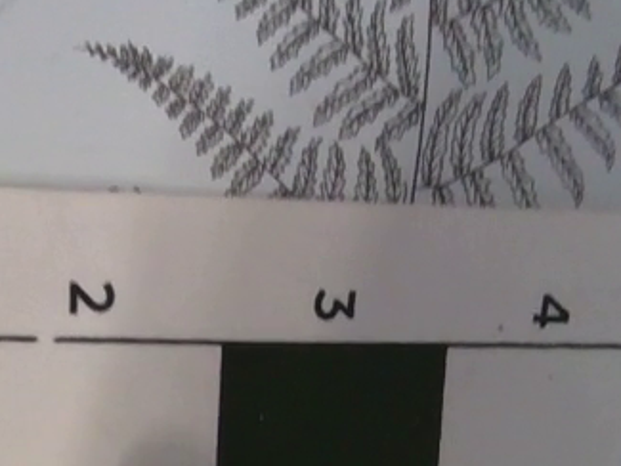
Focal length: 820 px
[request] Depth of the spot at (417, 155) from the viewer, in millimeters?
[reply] 134 millimeters
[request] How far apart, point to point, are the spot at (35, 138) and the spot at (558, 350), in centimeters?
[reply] 9.0 centimeters
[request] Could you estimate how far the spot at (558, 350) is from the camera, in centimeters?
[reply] 14.4 centimeters
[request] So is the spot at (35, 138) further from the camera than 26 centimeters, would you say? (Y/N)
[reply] N
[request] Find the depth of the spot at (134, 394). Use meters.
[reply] 0.118 meters
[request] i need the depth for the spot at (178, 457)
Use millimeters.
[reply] 121 millimeters
